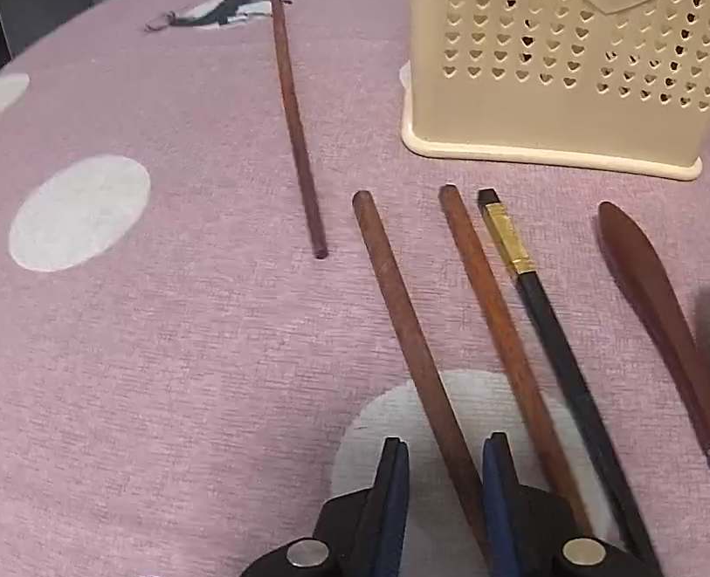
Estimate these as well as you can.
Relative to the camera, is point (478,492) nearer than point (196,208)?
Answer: Yes
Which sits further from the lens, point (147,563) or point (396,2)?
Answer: Point (396,2)
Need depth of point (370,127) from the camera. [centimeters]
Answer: Approximately 22.4 cm
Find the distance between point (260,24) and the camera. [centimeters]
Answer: Approximately 31.0 cm
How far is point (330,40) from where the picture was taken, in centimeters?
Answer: Approximately 28.5 cm
